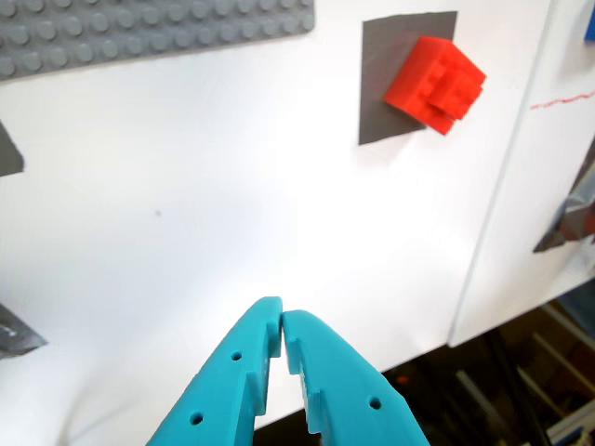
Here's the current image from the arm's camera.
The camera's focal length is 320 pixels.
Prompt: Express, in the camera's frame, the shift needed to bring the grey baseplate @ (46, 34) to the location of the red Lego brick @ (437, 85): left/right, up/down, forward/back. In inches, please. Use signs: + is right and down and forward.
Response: [5.3, 0.0, 1.5]

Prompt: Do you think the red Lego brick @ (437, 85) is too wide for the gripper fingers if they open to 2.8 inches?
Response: no

